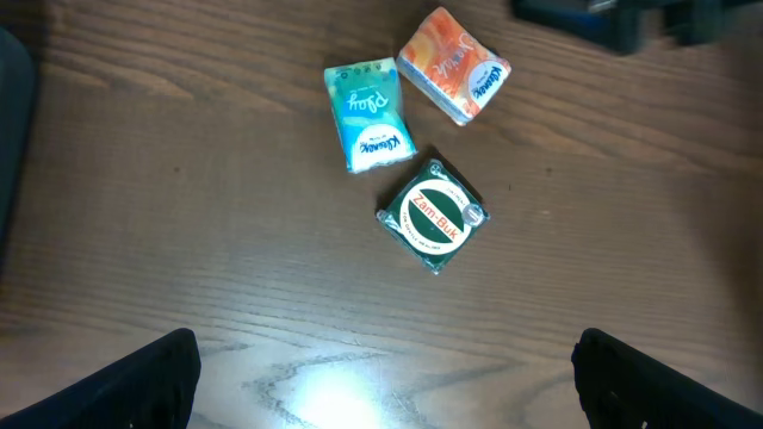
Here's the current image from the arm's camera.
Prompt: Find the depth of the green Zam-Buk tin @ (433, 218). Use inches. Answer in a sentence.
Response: The z-distance from the camera to the green Zam-Buk tin @ (433, 218) is 11.4 in.

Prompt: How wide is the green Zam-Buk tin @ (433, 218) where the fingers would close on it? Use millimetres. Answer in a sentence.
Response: Measured across, the green Zam-Buk tin @ (433, 218) comes to 60 mm.

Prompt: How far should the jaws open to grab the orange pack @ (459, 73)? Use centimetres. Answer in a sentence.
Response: The orange pack @ (459, 73) has a width of 7.3 cm.

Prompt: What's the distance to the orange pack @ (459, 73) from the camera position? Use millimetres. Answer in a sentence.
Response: In this image, the depth of the orange pack @ (459, 73) is roughly 285 mm.

